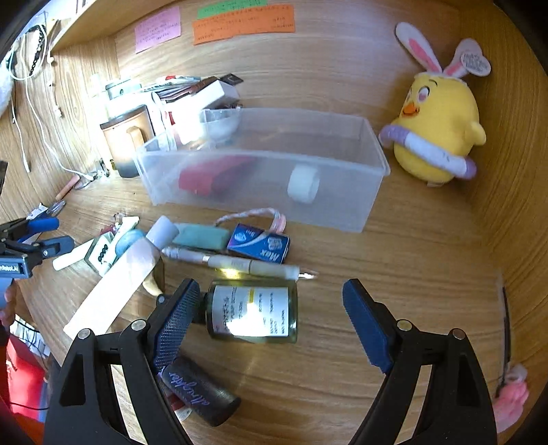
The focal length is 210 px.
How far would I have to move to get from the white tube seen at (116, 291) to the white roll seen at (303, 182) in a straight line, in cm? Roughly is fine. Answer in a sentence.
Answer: In the real scene, the white tube seen at (116, 291) and the white roll seen at (303, 182) are separated by 18 cm, point to point.
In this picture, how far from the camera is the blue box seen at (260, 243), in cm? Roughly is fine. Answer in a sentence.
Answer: Along the camera's viewing axis, the blue box seen at (260, 243) is 18 cm out.
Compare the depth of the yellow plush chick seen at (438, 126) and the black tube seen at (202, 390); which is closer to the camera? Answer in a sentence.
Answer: Out of the yellow plush chick seen at (438, 126) and the black tube seen at (202, 390), closest to the camera is the black tube.
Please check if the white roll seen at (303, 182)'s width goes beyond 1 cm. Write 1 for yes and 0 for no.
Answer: 1
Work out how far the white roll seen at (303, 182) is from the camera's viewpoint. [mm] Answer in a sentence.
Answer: The distance between the lens and the white roll seen at (303, 182) is 171 mm.
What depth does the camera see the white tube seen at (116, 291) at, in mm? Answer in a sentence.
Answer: The camera sees the white tube seen at (116, 291) at a depth of 127 mm.
